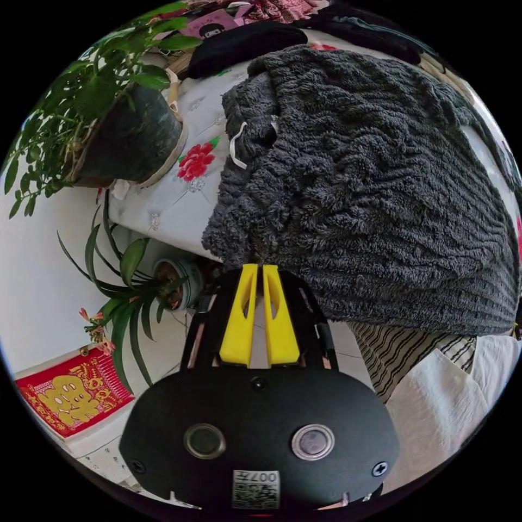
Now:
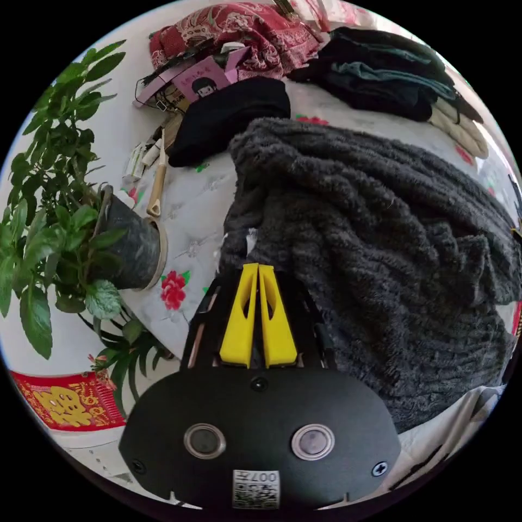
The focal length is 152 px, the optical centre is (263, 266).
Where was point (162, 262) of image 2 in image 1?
[182, 143]
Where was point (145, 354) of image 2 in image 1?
[148, 306]
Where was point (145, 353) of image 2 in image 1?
[148, 306]
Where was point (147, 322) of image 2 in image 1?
[155, 220]
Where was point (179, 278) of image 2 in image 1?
[204, 147]
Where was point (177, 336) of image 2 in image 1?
[200, 207]
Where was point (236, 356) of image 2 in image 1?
on the gripper
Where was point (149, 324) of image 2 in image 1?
[157, 220]
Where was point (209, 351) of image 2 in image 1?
on the gripper
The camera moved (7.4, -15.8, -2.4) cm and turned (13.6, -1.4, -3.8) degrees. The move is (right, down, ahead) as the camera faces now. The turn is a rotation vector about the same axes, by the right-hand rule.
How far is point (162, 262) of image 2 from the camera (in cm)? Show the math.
Match in image 1: (182, 143)
Lens distortion: too large to triangulate
Depth ≈ 25.1 cm
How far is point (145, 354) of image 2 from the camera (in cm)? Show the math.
Match in image 1: (148, 306)
Lens distortion: too large to triangulate
Depth ≈ 49.0 cm
